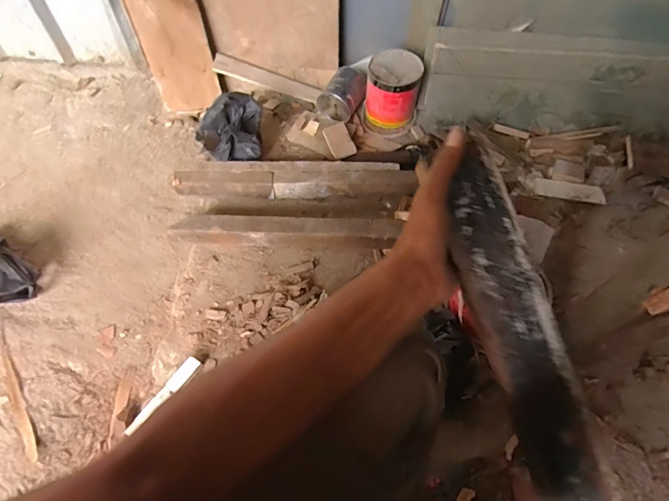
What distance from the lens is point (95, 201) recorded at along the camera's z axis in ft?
3.445

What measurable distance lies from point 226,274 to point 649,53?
1291mm

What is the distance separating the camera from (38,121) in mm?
1239

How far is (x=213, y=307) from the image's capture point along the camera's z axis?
2.794 ft

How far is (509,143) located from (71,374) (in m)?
1.233

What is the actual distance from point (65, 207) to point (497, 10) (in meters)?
1.260

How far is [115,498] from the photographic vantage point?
0.793ft

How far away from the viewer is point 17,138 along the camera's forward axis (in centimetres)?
119.9

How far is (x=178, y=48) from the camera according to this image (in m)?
1.098

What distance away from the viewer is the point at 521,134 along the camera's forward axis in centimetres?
113.0

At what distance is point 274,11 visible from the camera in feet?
3.534

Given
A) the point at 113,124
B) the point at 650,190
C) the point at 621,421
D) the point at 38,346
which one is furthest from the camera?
the point at 113,124

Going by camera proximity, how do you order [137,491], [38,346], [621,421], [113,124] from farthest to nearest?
[113,124]
[38,346]
[621,421]
[137,491]

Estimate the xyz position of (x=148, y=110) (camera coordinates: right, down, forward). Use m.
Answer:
(-0.590, -0.442, 1.234)

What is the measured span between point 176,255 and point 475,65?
97.1 centimetres

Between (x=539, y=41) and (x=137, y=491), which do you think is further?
(x=539, y=41)

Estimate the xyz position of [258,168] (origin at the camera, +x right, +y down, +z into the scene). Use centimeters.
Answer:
(-19.3, -20.7, 98.7)

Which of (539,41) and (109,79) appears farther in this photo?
(109,79)

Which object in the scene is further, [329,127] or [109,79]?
[109,79]

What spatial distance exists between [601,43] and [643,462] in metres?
1.050

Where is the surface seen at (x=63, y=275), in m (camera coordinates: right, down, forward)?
(-0.655, 0.061, 0.941)

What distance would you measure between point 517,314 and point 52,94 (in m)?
1.568

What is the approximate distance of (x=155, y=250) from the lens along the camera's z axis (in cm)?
99.6
